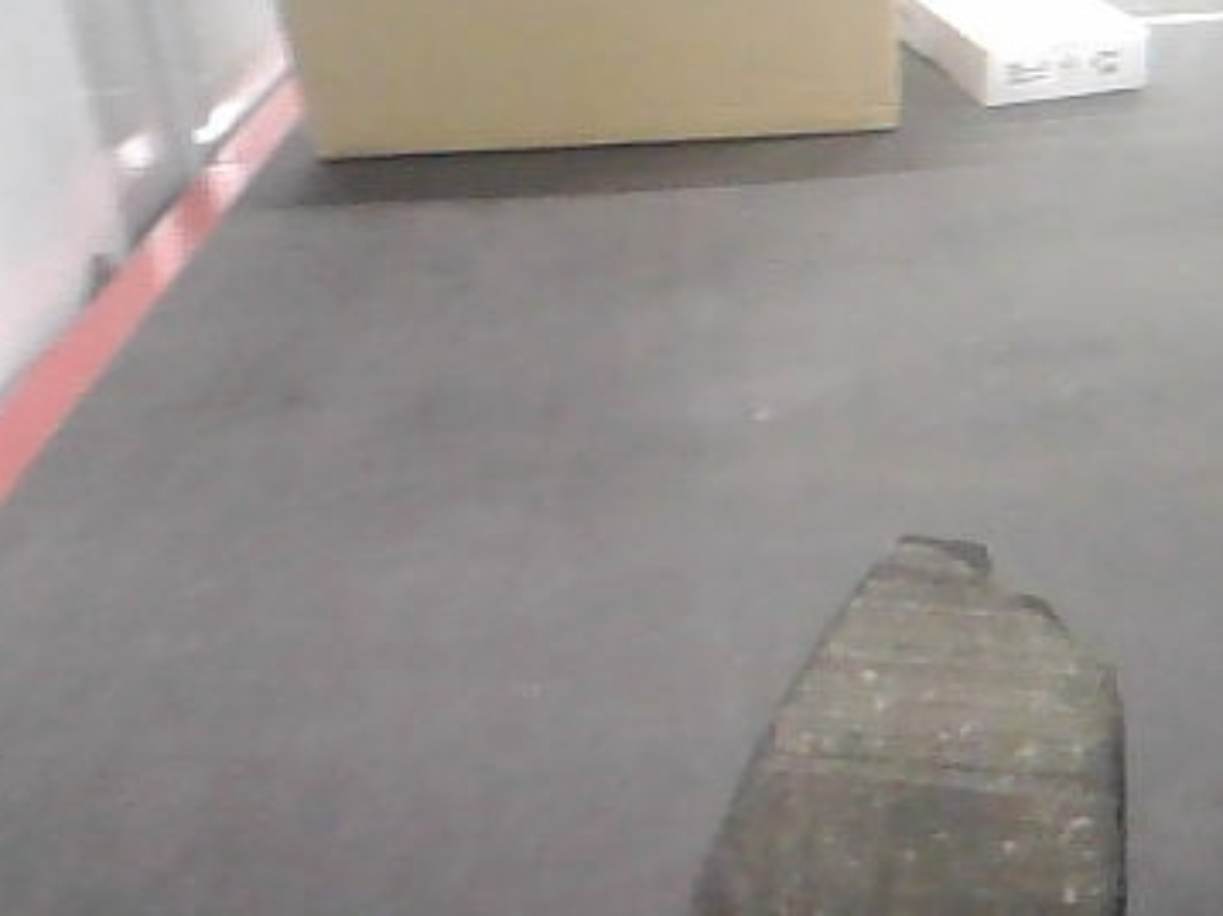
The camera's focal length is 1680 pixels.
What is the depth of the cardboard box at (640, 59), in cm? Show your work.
Actual span ≈ 43.6 cm
Edge pixels: (295, 59), (896, 59)
Apparent span = 896 − 295 = 601 px
Distance = focal length × actual span ÷ apparent span = 1680 × 43.6 ÷ 601 = 121.9 cm
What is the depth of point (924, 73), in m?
1.443
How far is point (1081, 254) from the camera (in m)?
1.019
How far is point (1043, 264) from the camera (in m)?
1.010
